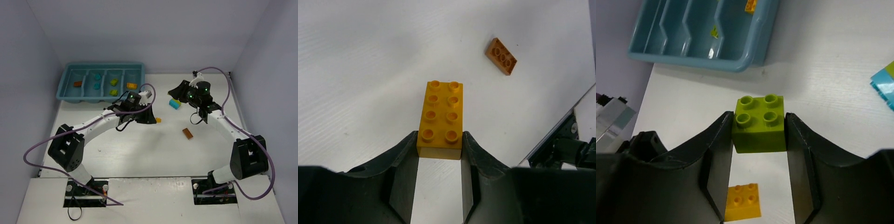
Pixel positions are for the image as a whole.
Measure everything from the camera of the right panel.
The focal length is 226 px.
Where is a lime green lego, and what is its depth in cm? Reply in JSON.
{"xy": [758, 131], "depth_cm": 12.8}
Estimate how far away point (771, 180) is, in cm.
36.2
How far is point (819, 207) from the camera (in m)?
0.07
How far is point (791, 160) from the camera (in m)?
0.12
